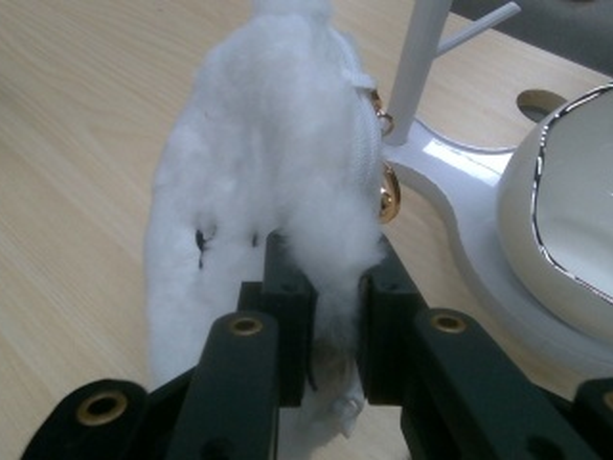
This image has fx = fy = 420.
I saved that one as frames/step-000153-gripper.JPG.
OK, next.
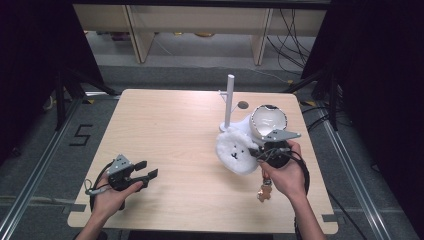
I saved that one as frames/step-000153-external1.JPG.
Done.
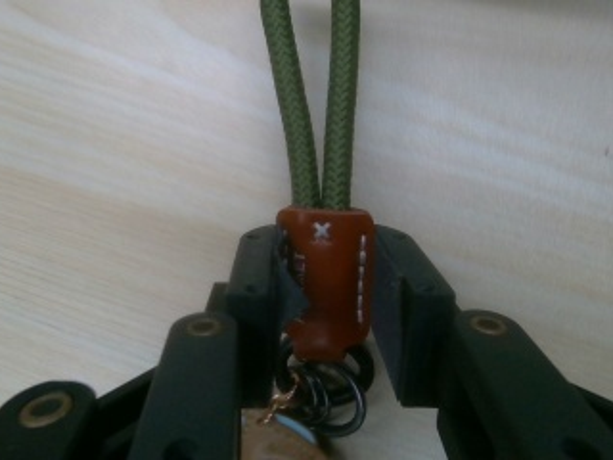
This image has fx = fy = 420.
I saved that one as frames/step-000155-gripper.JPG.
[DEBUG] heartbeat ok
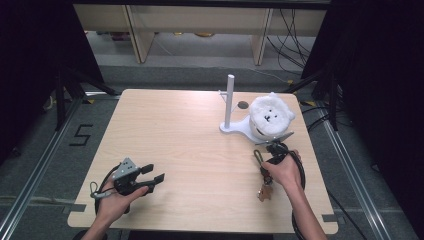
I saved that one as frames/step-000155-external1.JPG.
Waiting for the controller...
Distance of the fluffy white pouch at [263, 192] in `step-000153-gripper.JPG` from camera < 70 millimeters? no
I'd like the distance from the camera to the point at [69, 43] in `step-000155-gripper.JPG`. 130 millimeters
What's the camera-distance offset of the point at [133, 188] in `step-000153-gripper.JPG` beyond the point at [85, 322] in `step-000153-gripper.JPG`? 57 millimeters
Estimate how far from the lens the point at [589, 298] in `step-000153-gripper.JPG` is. 186 millimeters
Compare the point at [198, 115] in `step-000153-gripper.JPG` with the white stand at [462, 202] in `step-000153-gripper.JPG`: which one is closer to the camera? the point at [198, 115] in `step-000153-gripper.JPG`
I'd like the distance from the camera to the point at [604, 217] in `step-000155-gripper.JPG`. 113 millimeters
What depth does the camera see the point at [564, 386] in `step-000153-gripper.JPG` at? 232 millimeters
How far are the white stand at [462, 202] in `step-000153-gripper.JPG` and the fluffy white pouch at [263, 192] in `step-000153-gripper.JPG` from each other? 204 millimeters
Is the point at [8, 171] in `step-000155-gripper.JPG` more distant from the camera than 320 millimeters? no
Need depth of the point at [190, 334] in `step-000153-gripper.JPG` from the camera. 134 millimeters
